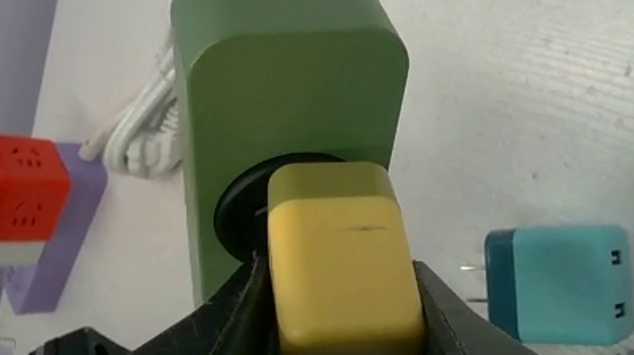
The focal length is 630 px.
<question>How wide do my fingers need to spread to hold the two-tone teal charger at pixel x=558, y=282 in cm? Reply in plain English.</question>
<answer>About 4.8 centimetres.</answer>
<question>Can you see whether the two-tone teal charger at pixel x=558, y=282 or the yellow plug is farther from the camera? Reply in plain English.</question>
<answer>The two-tone teal charger.</answer>
